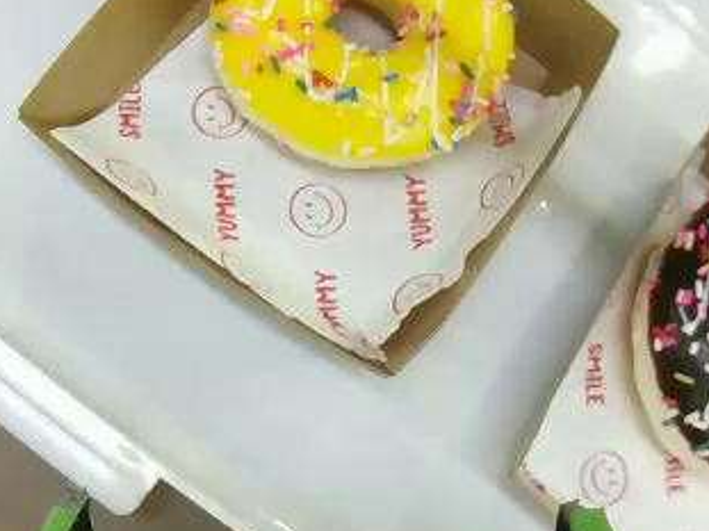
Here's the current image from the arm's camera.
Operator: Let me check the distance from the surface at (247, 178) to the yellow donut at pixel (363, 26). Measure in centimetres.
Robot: 6.1 centimetres.
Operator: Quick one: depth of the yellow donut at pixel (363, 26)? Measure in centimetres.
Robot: 25.5 centimetres.
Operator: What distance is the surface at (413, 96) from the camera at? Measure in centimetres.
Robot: 23.5 centimetres.
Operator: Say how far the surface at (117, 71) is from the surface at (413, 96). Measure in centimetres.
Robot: 8.9 centimetres.
